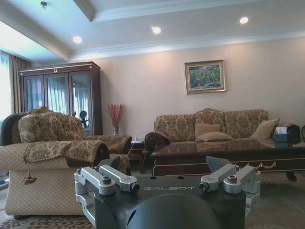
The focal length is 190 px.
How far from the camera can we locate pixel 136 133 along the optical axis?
3914 millimetres

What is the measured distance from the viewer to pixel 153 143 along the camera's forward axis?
9.694ft

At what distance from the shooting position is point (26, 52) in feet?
11.838

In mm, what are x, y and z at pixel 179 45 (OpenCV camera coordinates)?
(554, -1494, 3926)

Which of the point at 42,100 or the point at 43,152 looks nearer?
the point at 43,152

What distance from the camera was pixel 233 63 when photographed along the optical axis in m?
3.792

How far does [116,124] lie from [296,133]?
3023 millimetres

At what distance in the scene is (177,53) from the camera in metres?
3.934

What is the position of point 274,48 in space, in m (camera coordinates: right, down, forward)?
(2.438, -1.370, 3.722)

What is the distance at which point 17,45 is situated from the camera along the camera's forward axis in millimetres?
3296

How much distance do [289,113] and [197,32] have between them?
238.4cm

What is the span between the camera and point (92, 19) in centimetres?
307.7

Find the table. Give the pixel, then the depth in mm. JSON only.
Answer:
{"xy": [229, 151], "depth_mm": 1615}

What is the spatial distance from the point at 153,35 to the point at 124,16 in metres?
0.844

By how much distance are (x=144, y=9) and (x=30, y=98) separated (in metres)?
2.874

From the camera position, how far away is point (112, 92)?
4035 millimetres

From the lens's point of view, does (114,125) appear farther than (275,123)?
Yes

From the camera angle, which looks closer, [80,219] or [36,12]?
[80,219]
